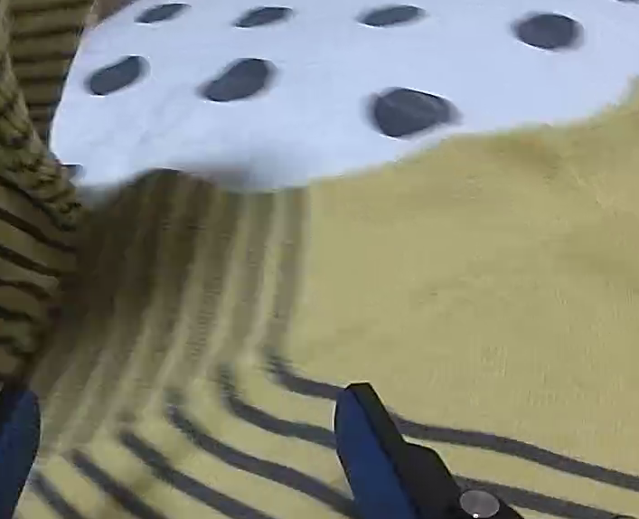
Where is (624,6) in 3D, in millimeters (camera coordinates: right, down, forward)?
(276, -206, 391)

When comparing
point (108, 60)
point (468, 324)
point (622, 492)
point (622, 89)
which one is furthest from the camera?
point (108, 60)

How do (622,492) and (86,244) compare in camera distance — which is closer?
(622,492)

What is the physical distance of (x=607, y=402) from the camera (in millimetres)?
157

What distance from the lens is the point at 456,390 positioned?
0.171 metres

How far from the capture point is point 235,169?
292mm

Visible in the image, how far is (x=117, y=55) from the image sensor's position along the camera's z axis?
0.481m

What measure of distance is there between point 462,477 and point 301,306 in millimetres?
87

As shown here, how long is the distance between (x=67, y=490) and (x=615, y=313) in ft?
0.627

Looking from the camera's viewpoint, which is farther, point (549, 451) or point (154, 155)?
point (154, 155)

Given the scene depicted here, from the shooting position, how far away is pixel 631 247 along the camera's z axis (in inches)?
7.64

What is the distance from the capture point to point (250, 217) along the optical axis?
0.798ft

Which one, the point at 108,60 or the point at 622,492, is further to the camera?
the point at 108,60

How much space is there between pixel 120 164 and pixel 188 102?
0.245 feet

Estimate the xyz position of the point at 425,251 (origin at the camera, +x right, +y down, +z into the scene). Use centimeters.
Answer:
(4.1, -0.3, 21.2)

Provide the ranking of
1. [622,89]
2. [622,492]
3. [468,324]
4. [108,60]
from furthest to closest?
[108,60], [622,89], [468,324], [622,492]

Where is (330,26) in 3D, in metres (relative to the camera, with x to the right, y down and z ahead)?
(0.015, -0.189, 0.430)

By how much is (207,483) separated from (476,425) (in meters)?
0.083

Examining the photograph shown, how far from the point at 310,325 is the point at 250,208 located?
7.4 cm

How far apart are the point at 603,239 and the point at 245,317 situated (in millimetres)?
144

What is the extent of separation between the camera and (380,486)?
92 mm

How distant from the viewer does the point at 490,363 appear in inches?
6.89

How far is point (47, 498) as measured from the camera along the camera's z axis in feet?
0.477
